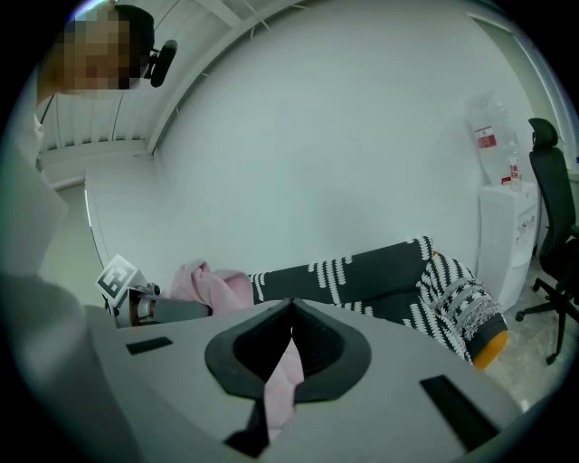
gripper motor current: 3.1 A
Which of the sofa @ (379,279) and the spot at pixel (180,171) is at the greater distance from the camera?
Answer:
The spot at pixel (180,171).
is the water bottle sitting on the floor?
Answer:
No, it's on top of the dispenser
Say which is nearer to the lens: the spot at pixel (350,203) or the spot at pixel (213,208).
Answer:
The spot at pixel (350,203).
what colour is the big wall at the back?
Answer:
White
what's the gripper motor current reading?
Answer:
3.1 A
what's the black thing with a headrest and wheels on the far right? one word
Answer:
Chair
0.3 m: is the spot at pixel (385,144) farther than that from the camera? Write 1 for yes and 0 for no.
Answer:
1
